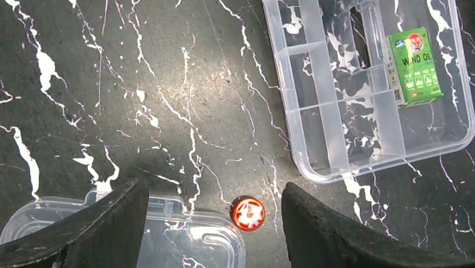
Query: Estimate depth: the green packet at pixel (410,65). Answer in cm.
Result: 26.0cm
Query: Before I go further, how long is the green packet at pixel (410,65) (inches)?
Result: 2.3in
